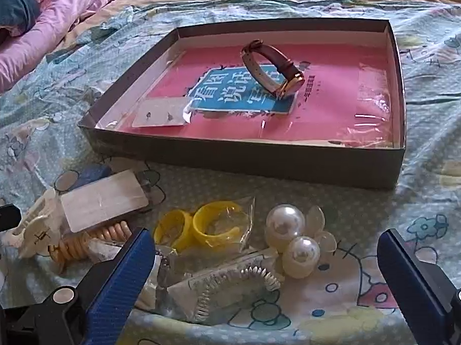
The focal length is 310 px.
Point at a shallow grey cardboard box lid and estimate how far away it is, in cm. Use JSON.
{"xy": [317, 164], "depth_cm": 21.1}
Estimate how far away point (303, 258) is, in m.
0.167
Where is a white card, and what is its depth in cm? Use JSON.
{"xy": [153, 112], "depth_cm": 30.5}
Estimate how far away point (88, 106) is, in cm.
37.3
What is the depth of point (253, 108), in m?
0.299
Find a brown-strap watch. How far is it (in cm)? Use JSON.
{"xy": [294, 78], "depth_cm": 27.6}
